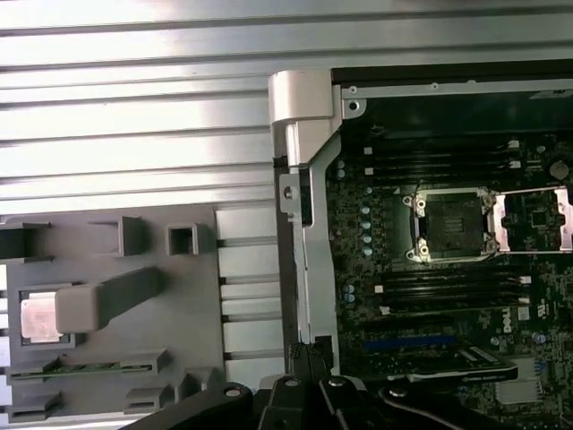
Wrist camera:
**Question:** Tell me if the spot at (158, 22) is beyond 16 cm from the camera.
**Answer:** yes

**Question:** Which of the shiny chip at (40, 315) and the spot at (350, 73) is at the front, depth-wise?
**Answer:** spot at (350, 73)

